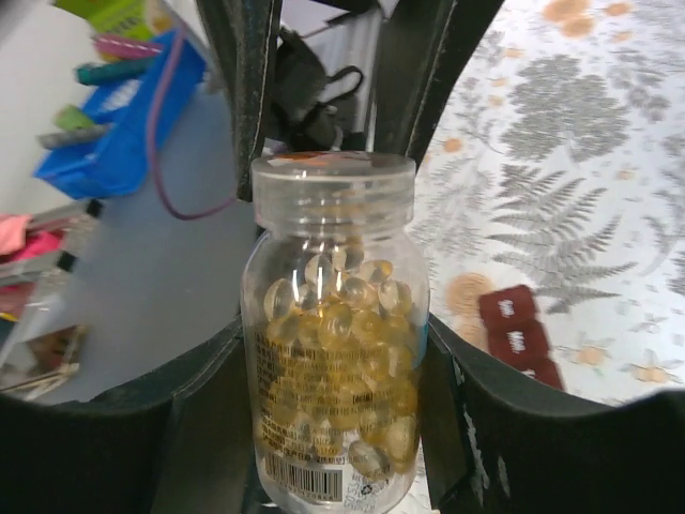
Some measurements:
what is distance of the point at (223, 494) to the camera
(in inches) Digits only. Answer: 3.7
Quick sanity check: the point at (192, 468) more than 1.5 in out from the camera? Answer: Yes
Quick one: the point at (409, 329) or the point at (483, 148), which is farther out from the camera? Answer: point at (483, 148)
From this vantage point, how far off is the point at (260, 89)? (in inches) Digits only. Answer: 4.0
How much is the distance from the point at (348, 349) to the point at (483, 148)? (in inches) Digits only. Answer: 14.8
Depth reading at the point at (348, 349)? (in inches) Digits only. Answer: 3.8
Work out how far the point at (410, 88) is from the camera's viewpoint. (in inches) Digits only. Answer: 4.4
